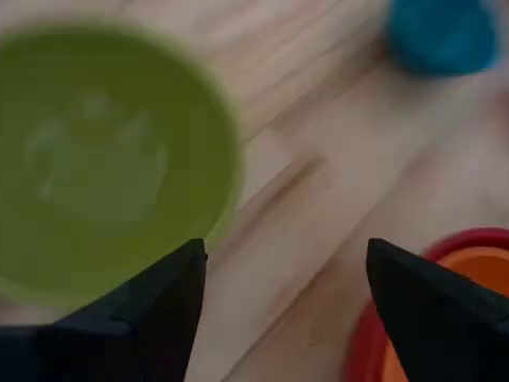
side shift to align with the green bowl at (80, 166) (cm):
left: 15.6
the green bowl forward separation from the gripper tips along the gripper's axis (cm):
16.9
